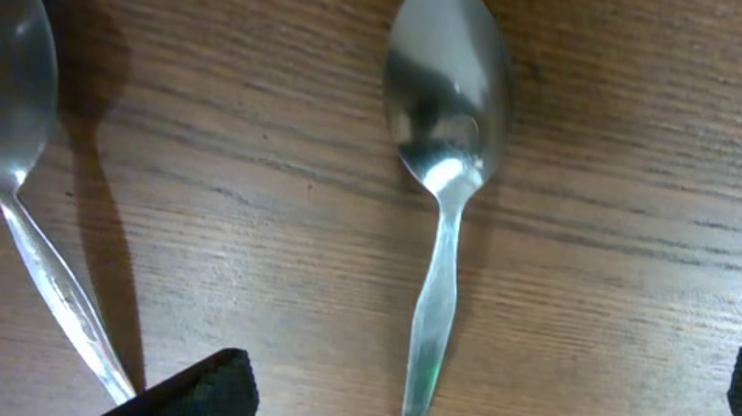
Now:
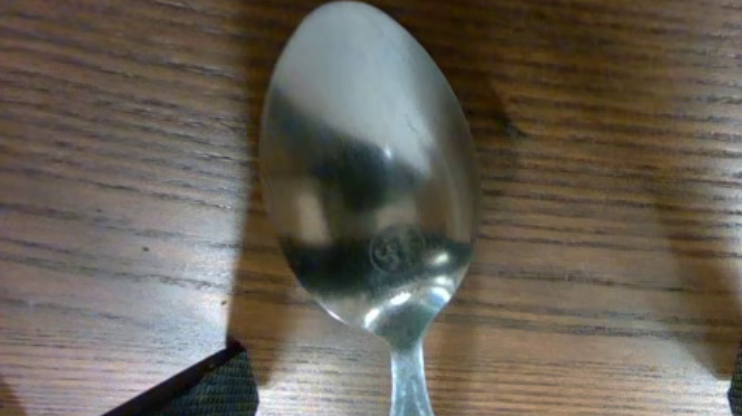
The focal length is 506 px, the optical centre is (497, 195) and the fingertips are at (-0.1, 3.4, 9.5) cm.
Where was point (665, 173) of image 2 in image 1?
[638, 118]
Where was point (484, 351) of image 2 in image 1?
[494, 250]
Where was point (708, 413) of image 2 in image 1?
[657, 325]
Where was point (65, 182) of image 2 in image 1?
[223, 79]
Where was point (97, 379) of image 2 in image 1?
[196, 244]
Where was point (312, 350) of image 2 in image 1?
[366, 235]
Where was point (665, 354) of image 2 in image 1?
[628, 267]
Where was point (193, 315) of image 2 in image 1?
[284, 196]
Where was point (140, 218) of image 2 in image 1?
[268, 113]
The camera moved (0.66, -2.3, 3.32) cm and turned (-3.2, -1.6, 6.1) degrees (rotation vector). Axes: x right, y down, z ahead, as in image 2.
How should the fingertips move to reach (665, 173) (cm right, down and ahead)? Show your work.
Same point in image 1: (638, 118)
Lens distortion: small
With the camera's turn undone = (638, 118) rotated by (3.2, 1.6, -6.1) degrees = (644, 72)
Disparity in y = 72 - 173 = -101 px
Pixels from centre = 72 - 195 = -123 px
Depth = (focal length · move down - pixels from centre · move ahead) / disparity = (506 · (-2.3) - (-123) · 3.32) / (-101) = (-1163.8 - (-408.36)) / (-101) = -755.44 / (-101) = 7.5 cm
Right of the camera = (x - centre x) · depth / focal length = (665 - 497) · 7.5 / 506 = 2.5 cm
Down from the camera = (y - centre y) · depth / focal length = (173 - 195) · 7.5 / 506 = -0.3 cm
Offset = (right, down, depth) - fingertips = (2.5, -0.3, 7.5) - (-0.1, 3.4, 9.5) = (2.6, -3.7, -2.0) cm
Would the fingertips close on that exact spot? no
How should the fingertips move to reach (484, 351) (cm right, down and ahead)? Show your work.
Same point in image 1: (494, 250)
Lens distortion: small
With the camera's turn undone = (494, 250) rotated by (3.2, 1.6, -6.1) degrees = (512, 221)
Disparity in y = 221 - 351 = -130 px
Pixels from centre = 221 - 195 = 26 px
Depth = (focal length · move down - pixels from centre · move ahead) / disparity = (506 · (-2.3) - 26 · 3.32) / (-130) = (-1163.8 - 86.32) / (-130) = -1250.12 / (-130) = 9.6 cm
Right of the camera = (x - centre x) · depth / focal length = (484 - 497) · 9.6 / 506 = -0.2 cm
Down from the camera = (y - centre y) · depth / focal length = (351 - 195) · 9.6 / 506 = 3.0 cm
Offset = (right, down, depth) - fingertips = (-0.2, 3.0, 9.6) - (-0.1, 3.4, 9.5) = (-0.1, -0.4, 0.1) cm
Would the fingertips close on that exact spot? yes
